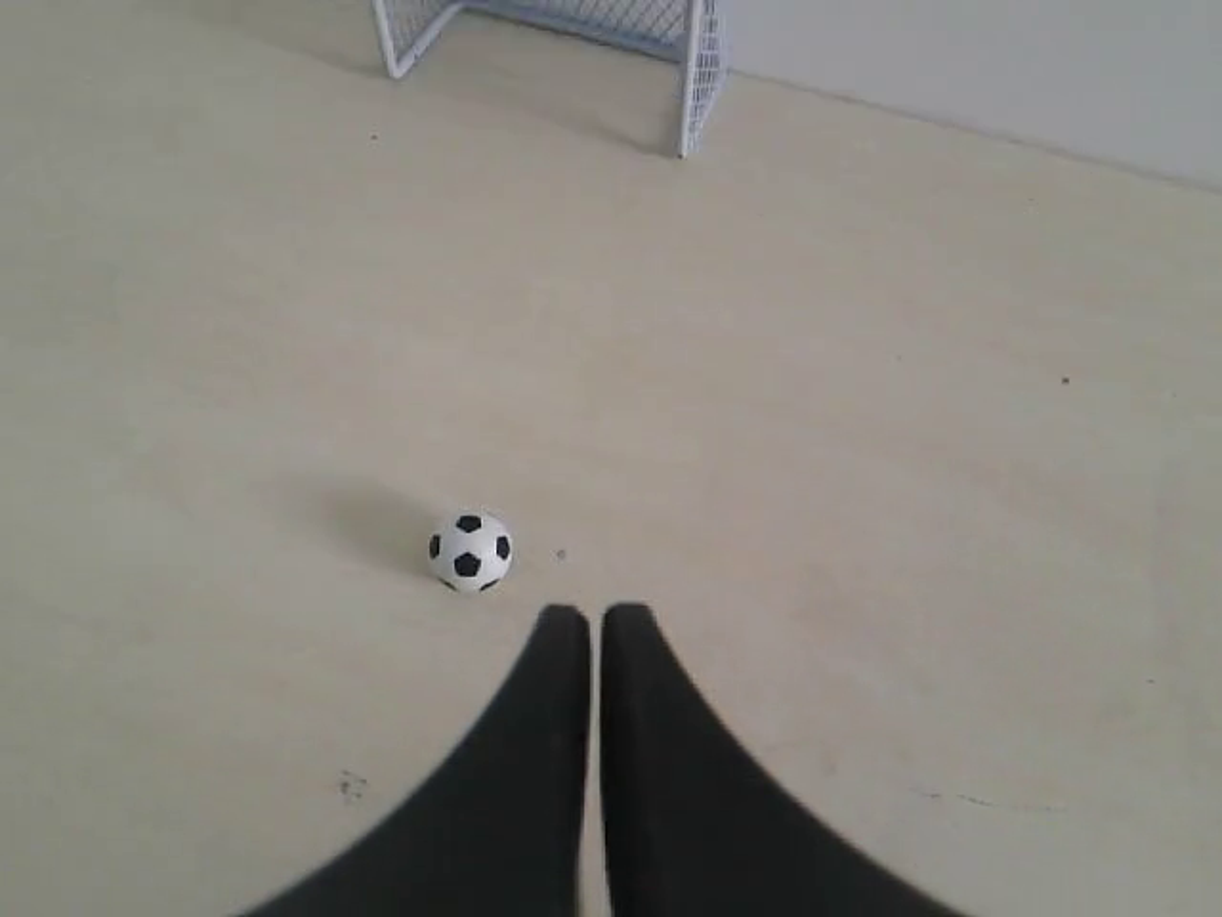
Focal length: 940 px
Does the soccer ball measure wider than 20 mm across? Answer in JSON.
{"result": true}

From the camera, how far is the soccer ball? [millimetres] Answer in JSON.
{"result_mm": 390}

